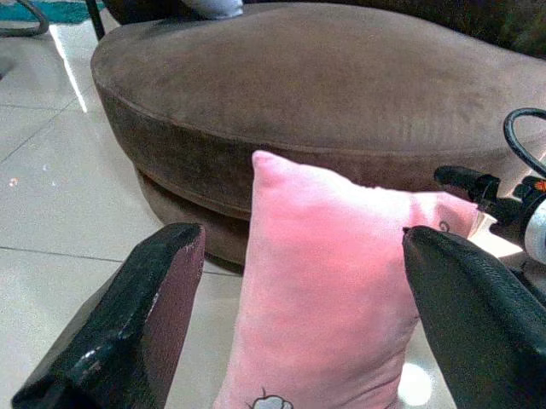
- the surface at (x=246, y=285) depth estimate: 41.6 centimeters
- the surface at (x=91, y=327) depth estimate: 6.0 centimeters
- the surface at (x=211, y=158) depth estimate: 43.8 centimeters
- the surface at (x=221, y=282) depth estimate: 64.1 centimeters
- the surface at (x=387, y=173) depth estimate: 40.7 centimeters
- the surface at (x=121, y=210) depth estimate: 78.5 centimeters
